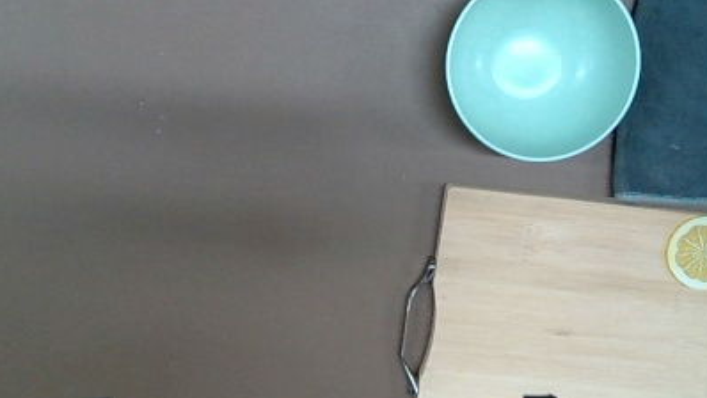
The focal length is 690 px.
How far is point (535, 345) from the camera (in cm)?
54.2
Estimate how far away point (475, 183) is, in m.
0.533
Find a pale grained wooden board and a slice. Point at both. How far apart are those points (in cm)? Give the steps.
Pale grained wooden board: at (558, 297), depth ~ 53.6 cm
Slice: at (704, 251), depth ~ 52.9 cm
Offset across the image ~ 11.7 cm
Depth offset = 53.6 - 52.9 = 0.7 cm
Total distance = sqrt(offset across the image**2 + depth offset**2) = sqrt(11.7**2 + 0.7**2) = 11.7 cm
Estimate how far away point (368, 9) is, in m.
0.512
